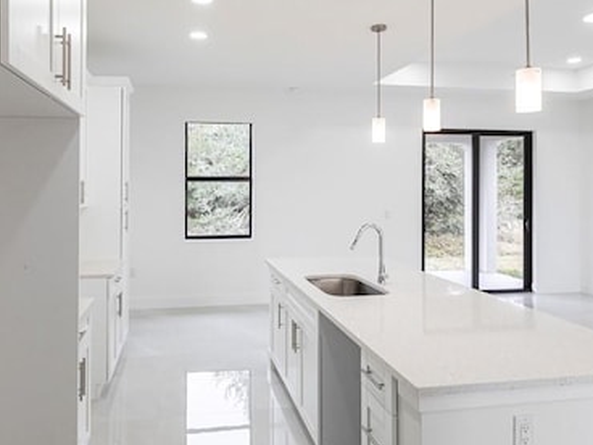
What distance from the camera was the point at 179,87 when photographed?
5848 mm

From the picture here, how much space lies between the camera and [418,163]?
6599 mm

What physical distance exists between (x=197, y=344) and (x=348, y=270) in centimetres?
183

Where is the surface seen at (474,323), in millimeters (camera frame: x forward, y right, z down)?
(2217, 738, 417)

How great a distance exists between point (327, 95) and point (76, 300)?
5.04 metres

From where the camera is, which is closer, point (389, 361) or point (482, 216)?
point (389, 361)

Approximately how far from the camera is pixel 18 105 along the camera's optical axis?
1.44m

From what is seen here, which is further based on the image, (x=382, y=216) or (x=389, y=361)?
(x=382, y=216)

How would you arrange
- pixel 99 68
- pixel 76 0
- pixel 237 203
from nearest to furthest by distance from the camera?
1. pixel 76 0
2. pixel 99 68
3. pixel 237 203

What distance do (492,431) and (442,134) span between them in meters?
5.56

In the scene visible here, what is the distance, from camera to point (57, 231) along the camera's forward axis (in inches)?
66.1

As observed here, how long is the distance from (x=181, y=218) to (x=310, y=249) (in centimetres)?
164

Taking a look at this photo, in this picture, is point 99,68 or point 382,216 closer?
point 99,68

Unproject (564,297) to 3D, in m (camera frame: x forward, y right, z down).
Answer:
(6.85, 3.41, 0.94)

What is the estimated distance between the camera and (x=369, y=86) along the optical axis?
5993 millimetres

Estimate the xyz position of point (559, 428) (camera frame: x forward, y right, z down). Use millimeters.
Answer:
(1694, 817, 639)

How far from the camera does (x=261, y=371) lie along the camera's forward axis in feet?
13.0

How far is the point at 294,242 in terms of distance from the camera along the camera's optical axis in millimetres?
6309

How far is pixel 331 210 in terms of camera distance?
6395 mm

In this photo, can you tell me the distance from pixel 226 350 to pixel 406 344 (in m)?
2.85

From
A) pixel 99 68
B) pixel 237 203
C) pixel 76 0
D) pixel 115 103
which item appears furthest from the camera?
pixel 237 203

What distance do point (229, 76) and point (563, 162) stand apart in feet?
15.2

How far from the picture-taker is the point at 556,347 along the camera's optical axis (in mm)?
1899
